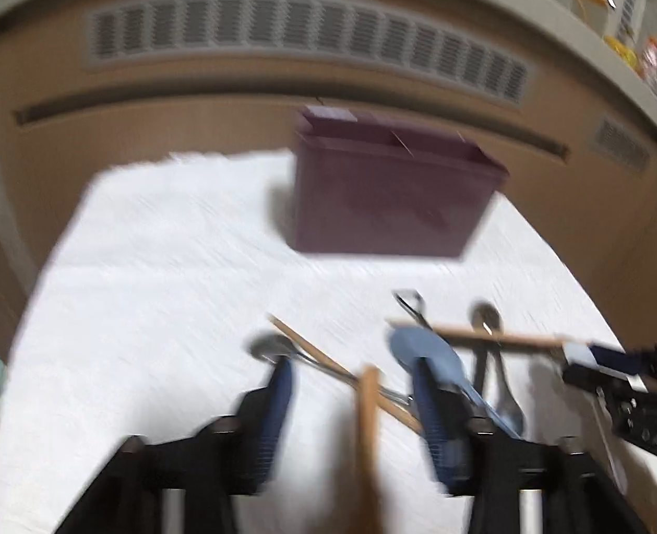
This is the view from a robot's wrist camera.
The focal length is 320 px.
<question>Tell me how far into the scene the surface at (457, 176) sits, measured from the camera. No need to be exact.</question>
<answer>approximately 24cm</answer>
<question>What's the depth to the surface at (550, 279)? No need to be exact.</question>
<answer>approximately 31cm</answer>
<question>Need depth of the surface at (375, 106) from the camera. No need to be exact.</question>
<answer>approximately 36cm</answer>
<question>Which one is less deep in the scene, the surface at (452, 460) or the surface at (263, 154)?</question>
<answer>the surface at (452, 460)</answer>
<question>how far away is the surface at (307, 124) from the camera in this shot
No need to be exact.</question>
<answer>approximately 24cm</answer>
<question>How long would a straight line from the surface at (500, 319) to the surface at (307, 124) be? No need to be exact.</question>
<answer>approximately 23cm</answer>
